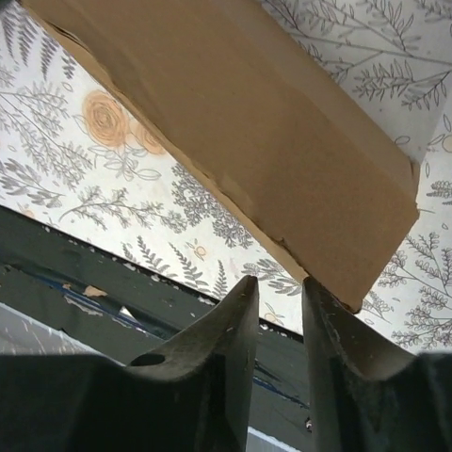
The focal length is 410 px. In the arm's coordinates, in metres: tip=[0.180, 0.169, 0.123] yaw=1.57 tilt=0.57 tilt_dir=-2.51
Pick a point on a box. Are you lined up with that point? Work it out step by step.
Box: at (220, 85)
Spot straight below the gripper: (348, 185)
Gap right in the image ≈ -0.031 m
Gap up in the image ≈ 0.065 m
Image right, in the arm's axes = (cos(yaw), sin(yaw)) = (cos(1.57), sin(1.57)) = (0.001, 1.000)
Image up, in the arm's axes = (-sin(yaw), cos(yaw)) = (-1.000, 0.001)
Move = gap right × image right + gap up × image up = -0.031 × (0.001, 1.000) + 0.065 × (-1.000, 0.001) = (-0.065, -0.031) m
Target = tip + move = (0.180, 0.169) + (-0.065, -0.031) = (0.115, 0.138) m
Length of the move = √((-0.065)² + (-0.031)²) = 0.072 m
Lined up (within 0.02 m)? 0.072 ≥ 0.02, so no
